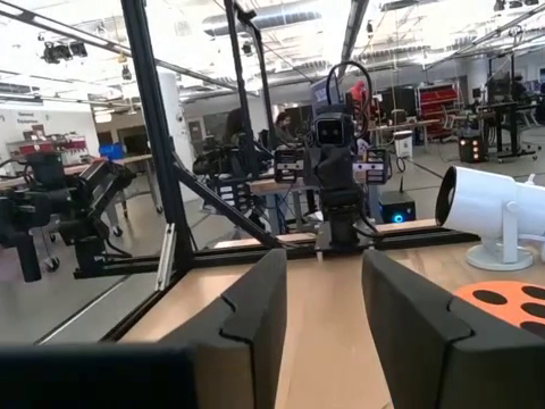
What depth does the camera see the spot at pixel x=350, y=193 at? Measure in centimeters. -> The depth is 73.5 cm.
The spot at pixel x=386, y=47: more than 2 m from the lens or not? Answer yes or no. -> yes
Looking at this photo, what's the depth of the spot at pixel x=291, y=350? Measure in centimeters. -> 46.7 cm, roughly.
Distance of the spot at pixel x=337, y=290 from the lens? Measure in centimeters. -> Somewhere near 60.6 cm.
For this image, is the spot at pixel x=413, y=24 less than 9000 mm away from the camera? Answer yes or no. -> yes
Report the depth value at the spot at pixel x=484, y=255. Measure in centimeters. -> The camera is 60.9 cm from the spot at pixel x=484, y=255.
